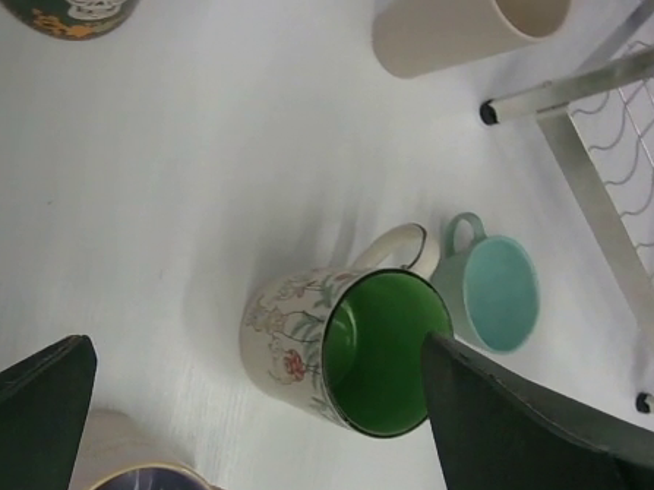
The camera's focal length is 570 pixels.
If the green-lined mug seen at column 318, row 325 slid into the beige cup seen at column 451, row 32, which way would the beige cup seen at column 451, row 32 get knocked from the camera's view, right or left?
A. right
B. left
A.
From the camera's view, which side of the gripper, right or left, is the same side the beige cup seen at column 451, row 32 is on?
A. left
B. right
B.
